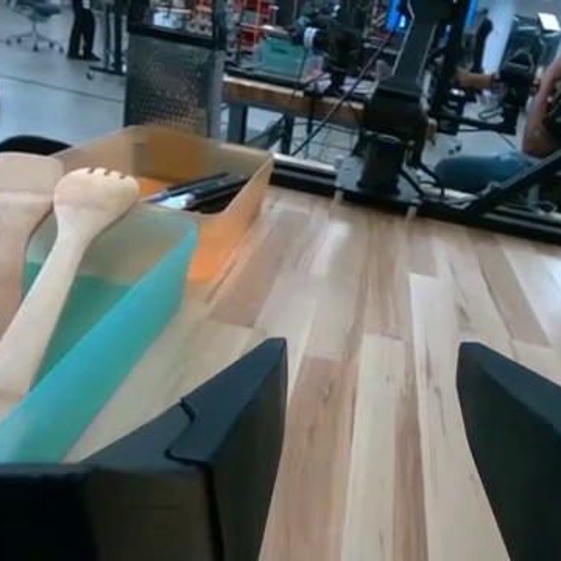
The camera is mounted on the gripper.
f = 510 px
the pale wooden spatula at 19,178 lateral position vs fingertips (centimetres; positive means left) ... 24
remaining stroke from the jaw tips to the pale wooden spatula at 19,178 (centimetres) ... 27
